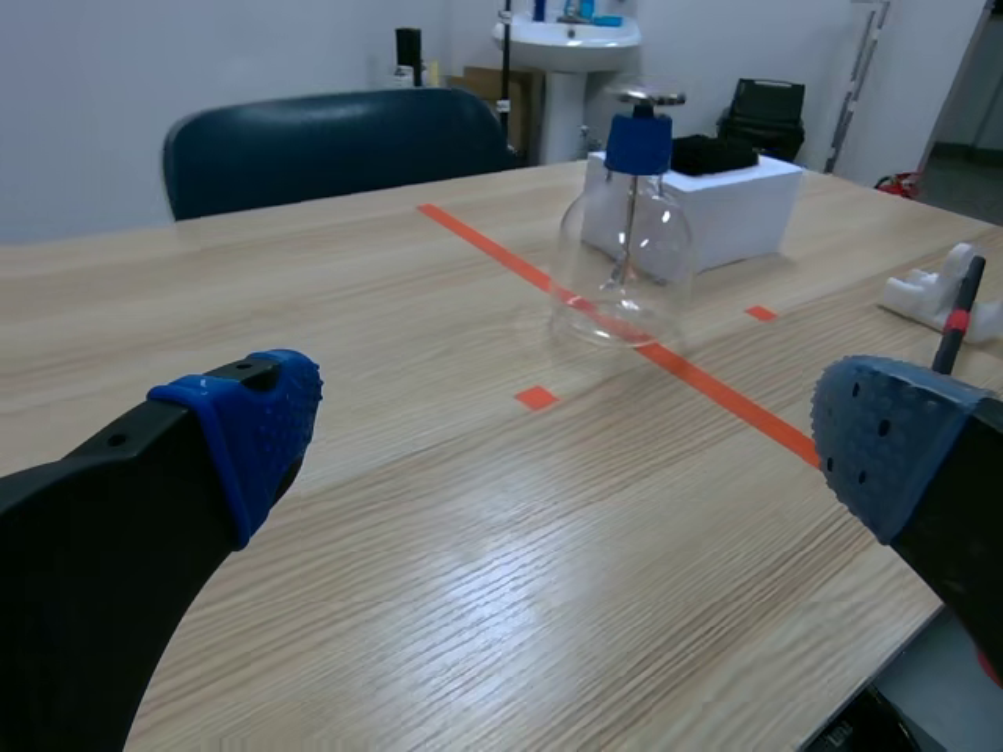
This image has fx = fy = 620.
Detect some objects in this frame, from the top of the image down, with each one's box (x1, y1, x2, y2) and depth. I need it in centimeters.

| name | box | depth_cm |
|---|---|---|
| white pedestal sink | [511, 14, 641, 164] | 218.7 |
| cardboard box | [447, 67, 538, 155] | 212.8 |
| clear pump bottle | [550, 88, 694, 346] | 38.9 |
| dark green chair | [163, 89, 514, 221] | 64.5 |
| white box | [583, 152, 802, 279] | 51.8 |
| black pen | [932, 255, 986, 374] | 41.0 |

